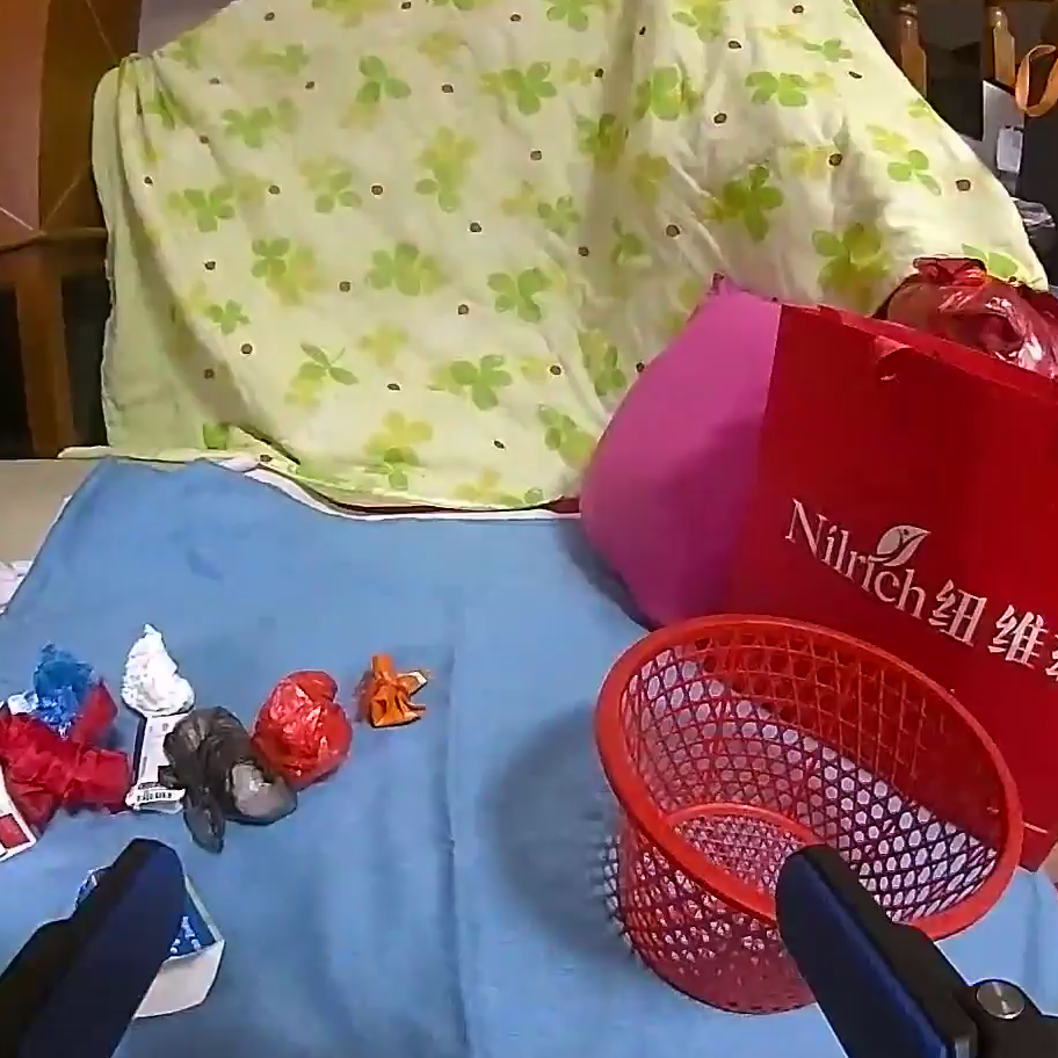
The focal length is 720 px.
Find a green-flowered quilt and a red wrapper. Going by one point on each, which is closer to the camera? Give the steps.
Green-flowered quilt: pixel (434, 186), depth ~ 99.4 cm
Red wrapper: pixel (304, 736), depth ~ 46.4 cm
Comparison: 46.4 < 99.4
Answer: red wrapper
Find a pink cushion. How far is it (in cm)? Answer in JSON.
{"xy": [666, 490], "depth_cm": 64.5}
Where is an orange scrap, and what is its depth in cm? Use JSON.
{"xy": [389, 688], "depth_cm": 54.3}
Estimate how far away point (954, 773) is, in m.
0.348
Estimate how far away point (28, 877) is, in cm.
38.0
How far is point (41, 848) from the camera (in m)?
0.401
